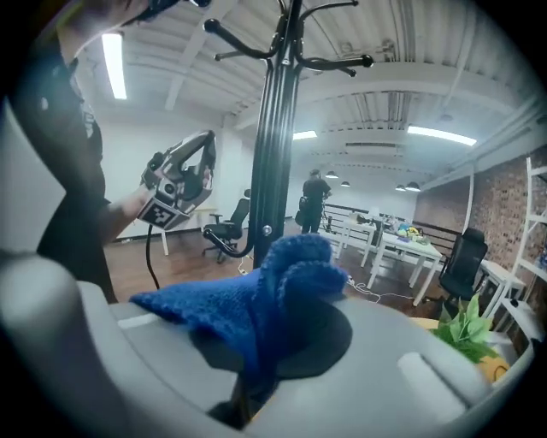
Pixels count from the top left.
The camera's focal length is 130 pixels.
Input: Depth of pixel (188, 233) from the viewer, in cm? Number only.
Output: 280.7
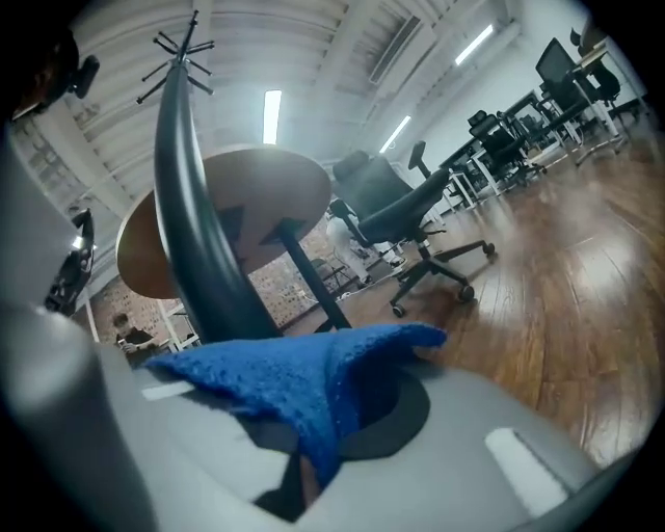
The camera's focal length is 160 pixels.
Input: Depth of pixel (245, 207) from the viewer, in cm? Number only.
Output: 45.7
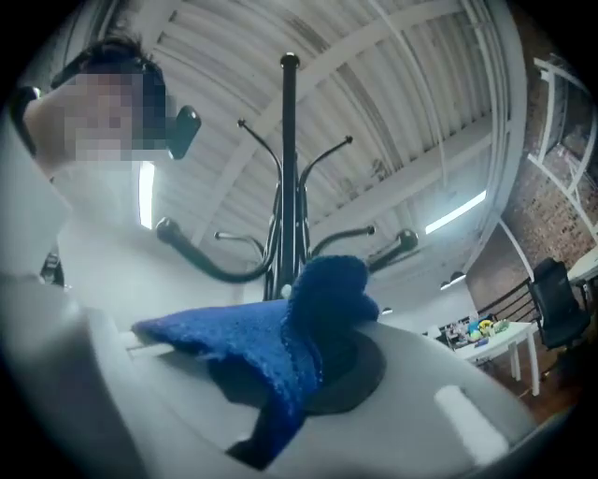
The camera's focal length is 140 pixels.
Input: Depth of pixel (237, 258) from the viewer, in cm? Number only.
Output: 331.0
